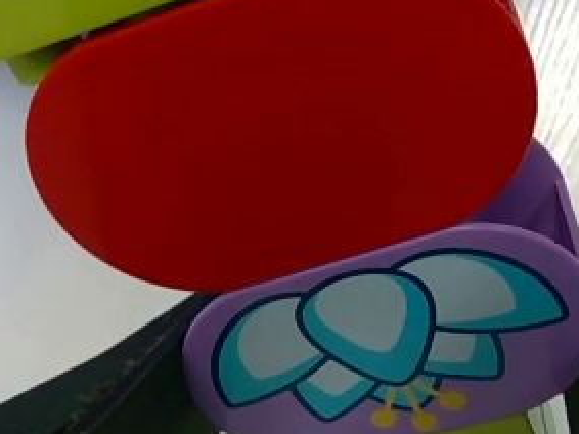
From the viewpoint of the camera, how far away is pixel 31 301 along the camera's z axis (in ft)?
1.127

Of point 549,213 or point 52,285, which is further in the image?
point 52,285

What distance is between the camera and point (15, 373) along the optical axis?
34.5 centimetres

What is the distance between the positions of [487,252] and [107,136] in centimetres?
5.2

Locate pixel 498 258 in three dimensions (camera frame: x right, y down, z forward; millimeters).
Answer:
(29, 6, 108)

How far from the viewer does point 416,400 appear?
12.1 cm

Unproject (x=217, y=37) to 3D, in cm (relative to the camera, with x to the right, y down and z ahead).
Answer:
(-0.8, -2.1, 9.5)

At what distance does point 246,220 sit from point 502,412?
4.9cm

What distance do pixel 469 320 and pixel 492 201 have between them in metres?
0.017

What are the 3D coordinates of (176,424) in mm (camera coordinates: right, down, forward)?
(-16, 30, 120)

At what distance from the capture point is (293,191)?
0.346ft

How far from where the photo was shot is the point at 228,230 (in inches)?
4.32

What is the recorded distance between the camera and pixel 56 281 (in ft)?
1.116

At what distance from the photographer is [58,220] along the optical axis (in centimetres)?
11.1

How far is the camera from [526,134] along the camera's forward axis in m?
0.099

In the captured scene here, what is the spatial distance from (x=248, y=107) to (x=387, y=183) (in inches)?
0.79

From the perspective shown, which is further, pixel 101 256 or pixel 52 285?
pixel 52 285

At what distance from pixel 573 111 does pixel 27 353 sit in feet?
0.770

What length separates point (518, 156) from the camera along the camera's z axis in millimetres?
101
